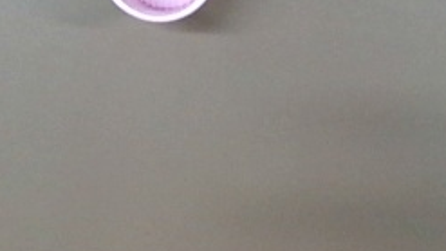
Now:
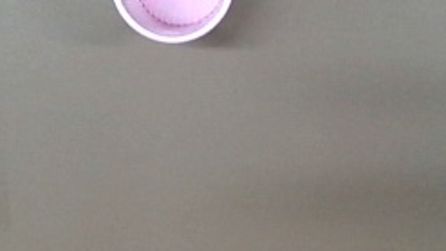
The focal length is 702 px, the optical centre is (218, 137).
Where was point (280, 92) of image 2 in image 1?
[262, 79]
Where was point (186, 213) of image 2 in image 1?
[166, 197]
